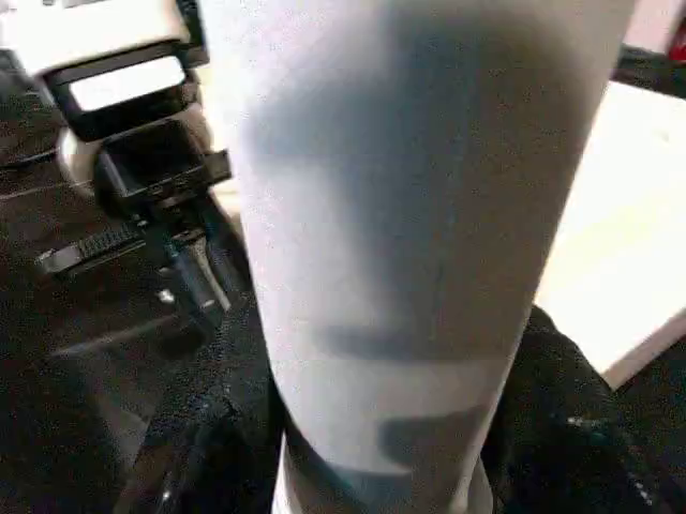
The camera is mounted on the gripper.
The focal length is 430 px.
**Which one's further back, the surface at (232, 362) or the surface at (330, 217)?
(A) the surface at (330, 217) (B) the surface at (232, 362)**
(B)

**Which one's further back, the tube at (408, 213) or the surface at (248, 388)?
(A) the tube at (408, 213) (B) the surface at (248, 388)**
(B)

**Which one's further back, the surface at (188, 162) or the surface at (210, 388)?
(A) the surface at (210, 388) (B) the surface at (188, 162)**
(B)

